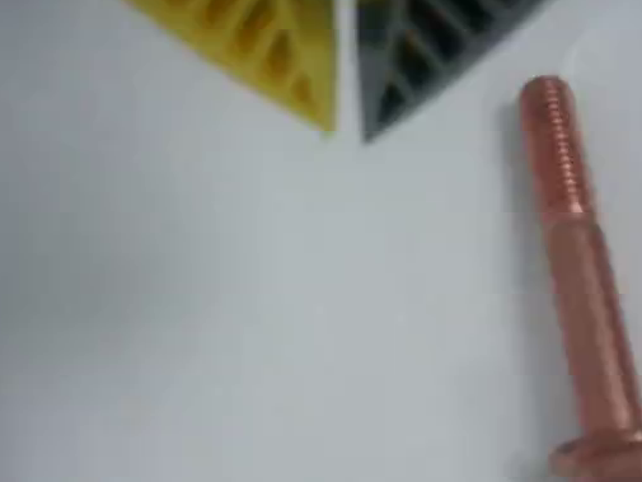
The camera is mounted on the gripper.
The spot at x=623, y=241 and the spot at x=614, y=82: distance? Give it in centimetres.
6.1 centimetres.
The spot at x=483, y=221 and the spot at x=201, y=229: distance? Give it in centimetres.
10.5 centimetres.
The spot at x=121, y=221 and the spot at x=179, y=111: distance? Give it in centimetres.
4.4 centimetres.
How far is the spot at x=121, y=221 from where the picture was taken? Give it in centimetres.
20.7 centimetres.
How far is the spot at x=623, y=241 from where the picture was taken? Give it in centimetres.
22.1 centimetres.
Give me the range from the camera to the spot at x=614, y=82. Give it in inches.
8.4 inches.
